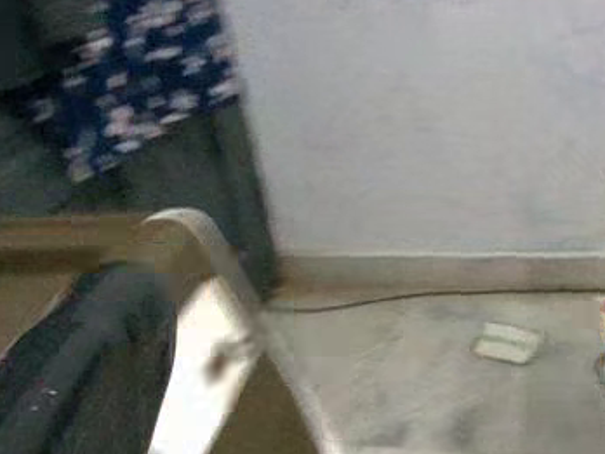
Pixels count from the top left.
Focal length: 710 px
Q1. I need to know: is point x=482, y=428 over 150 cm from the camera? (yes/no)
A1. no

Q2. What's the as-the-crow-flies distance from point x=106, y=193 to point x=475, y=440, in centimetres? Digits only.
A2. 65.6

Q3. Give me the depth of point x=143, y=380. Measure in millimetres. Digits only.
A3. 89

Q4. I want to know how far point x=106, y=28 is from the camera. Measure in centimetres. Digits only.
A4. 94.1

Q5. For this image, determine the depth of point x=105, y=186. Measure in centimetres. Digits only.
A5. 100.6

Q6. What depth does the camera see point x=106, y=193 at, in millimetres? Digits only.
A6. 1009

